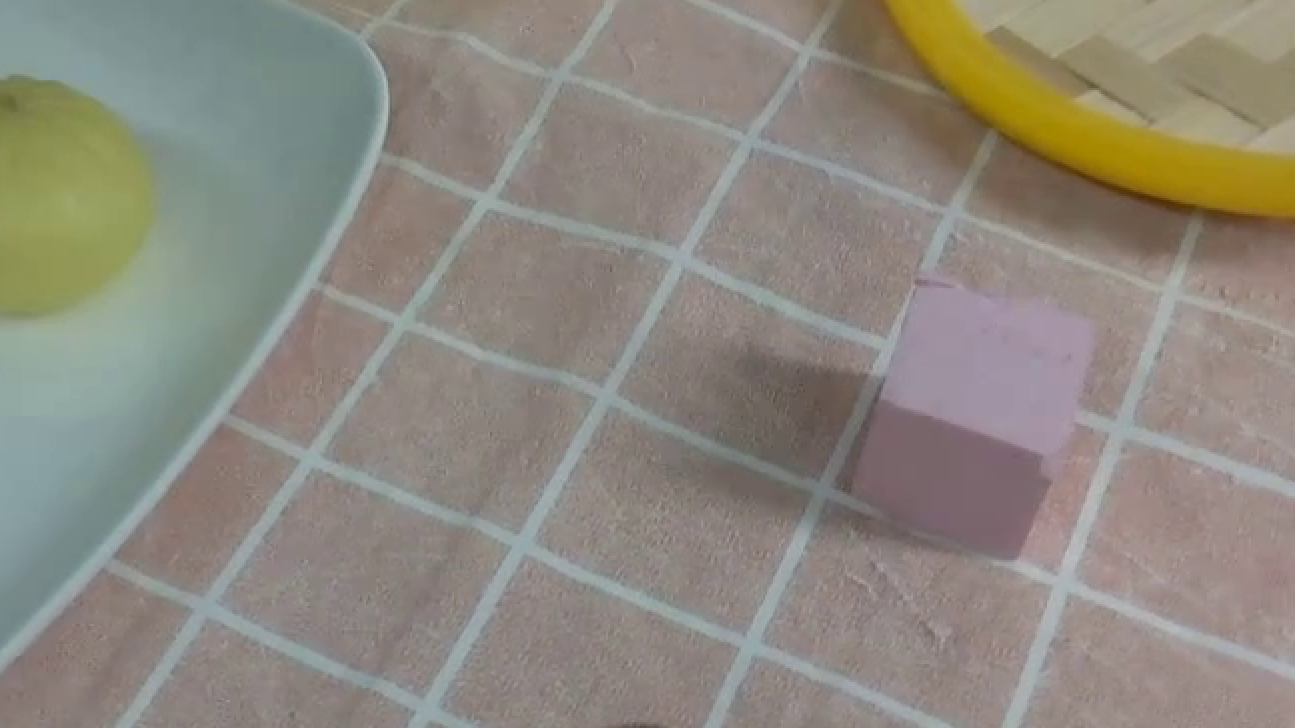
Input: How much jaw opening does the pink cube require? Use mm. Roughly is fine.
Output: 34
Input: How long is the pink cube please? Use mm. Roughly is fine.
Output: 47
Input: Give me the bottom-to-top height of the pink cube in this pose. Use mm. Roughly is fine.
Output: 35
